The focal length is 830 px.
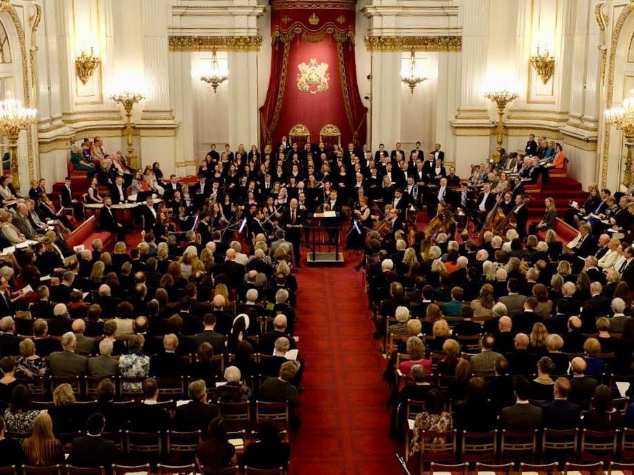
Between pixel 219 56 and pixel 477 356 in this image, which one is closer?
pixel 477 356

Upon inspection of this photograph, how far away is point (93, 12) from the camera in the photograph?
23.0m

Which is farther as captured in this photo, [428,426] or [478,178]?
[478,178]

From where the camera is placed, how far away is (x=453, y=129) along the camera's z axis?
24778 mm

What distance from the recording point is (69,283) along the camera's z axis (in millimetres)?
11806

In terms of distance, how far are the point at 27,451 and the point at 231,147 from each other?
63.8 ft

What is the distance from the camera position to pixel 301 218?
1693 cm

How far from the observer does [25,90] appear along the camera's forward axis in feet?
63.5

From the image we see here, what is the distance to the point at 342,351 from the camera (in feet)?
39.5

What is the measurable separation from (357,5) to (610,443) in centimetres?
2221

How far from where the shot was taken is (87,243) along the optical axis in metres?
17.2

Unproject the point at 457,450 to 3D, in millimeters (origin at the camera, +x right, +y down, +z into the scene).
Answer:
(1280, 1947, 7664)

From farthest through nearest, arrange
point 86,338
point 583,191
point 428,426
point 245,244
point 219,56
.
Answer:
point 219,56
point 583,191
point 245,244
point 86,338
point 428,426

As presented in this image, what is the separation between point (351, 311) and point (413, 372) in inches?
215

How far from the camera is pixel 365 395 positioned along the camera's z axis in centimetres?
1044

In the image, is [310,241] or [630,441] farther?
[310,241]

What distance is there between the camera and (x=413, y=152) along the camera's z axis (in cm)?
2315

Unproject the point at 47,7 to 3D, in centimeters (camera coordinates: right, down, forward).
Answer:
(-680, -582, 2073)

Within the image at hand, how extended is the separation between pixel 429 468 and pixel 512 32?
61.6 ft

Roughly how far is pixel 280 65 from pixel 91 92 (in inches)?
269

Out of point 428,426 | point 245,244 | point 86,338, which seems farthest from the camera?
point 245,244

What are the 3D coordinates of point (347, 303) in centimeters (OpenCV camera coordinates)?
(53, 113, 1443)

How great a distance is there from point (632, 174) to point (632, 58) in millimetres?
2679
